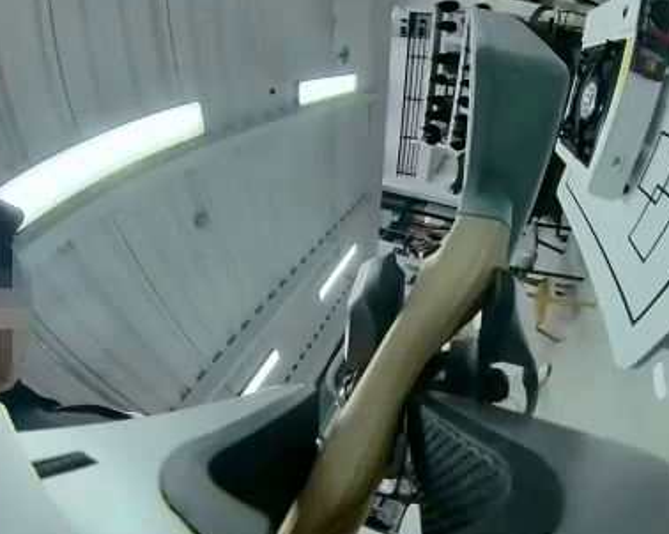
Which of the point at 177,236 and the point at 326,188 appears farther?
the point at 326,188

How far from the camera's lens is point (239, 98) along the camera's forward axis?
191.0 cm

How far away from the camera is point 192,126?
4.306 ft

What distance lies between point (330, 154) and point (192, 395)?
319.3 cm

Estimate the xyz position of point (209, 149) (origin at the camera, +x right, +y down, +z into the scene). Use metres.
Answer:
(-0.849, -0.777, 1.645)

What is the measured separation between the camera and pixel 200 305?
2.230 m

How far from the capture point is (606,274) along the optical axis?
31.7cm

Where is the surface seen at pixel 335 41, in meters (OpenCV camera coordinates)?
(-0.060, -2.659, 2.588)

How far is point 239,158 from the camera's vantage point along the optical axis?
2156 millimetres

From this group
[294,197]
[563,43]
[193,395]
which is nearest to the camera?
[563,43]

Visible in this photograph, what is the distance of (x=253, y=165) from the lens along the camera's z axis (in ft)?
7.619

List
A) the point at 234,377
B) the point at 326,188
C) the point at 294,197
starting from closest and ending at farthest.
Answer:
the point at 234,377 < the point at 294,197 < the point at 326,188

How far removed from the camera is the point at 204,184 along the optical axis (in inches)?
76.10

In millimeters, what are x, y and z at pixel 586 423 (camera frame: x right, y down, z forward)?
(1401, 921, 997)

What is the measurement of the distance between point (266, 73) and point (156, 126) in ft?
4.473

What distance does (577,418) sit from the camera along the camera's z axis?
109.2 cm

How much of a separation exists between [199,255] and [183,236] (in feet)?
0.775

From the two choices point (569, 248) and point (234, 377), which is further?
point (234, 377)

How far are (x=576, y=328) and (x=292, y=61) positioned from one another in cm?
334.7

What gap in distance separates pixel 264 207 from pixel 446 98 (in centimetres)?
271.5

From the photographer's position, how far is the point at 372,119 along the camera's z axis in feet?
13.259

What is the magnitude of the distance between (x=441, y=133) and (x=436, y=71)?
0.843 metres
